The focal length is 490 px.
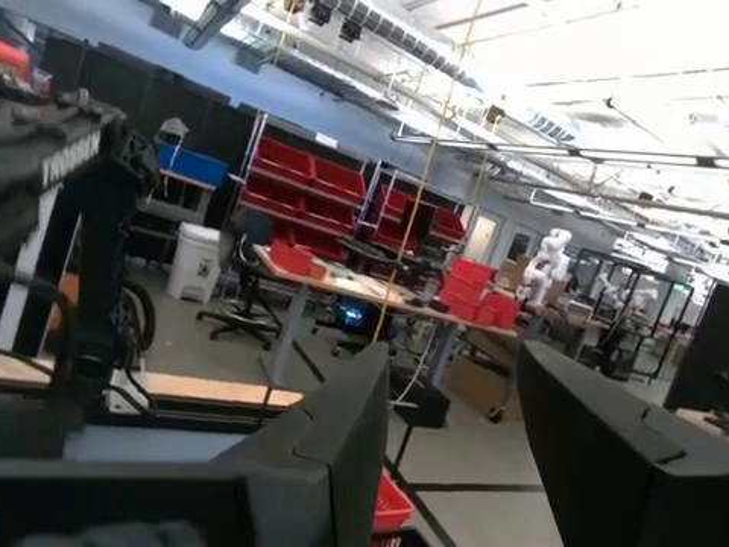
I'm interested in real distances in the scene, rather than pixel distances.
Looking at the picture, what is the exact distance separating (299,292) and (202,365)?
2.312 feet

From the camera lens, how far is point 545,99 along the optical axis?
15.103 feet

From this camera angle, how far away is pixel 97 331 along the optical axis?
646 millimetres

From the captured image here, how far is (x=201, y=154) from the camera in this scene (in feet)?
13.392

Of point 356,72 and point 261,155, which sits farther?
point 356,72

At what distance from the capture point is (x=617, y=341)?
4.653 m

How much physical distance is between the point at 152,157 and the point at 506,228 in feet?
16.322

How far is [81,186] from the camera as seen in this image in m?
0.526

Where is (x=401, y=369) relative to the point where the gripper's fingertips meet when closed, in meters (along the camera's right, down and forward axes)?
(0.250, 0.663, 3.358)

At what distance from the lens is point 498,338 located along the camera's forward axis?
361.9 centimetres

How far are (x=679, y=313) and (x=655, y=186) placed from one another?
125.8cm

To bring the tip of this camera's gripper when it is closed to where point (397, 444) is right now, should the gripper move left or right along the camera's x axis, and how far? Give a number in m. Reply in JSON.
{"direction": "right", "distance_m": 0.168}

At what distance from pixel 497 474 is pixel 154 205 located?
2.966m

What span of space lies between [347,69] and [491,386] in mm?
3221

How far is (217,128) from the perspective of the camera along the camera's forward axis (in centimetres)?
415.1

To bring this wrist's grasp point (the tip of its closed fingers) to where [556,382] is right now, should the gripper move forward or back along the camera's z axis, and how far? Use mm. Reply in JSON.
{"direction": "back", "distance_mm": 25}

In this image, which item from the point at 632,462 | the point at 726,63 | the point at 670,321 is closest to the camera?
the point at 632,462

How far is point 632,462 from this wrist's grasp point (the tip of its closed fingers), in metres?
0.051

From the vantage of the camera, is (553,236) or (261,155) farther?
(261,155)

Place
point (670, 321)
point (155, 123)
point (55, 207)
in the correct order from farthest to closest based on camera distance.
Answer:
point (670, 321) → point (155, 123) → point (55, 207)

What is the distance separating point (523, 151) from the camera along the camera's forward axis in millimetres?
4979

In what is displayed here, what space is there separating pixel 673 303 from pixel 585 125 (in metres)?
1.939

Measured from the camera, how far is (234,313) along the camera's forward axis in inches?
142.24

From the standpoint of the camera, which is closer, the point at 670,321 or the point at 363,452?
the point at 363,452

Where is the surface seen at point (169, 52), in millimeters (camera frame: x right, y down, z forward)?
(-1713, -1951, 4481)

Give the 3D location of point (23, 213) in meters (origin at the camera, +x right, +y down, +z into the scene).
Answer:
(-0.202, -0.036, 0.308)

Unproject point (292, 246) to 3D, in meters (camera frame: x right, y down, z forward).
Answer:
(-0.378, -0.141, 2.666)
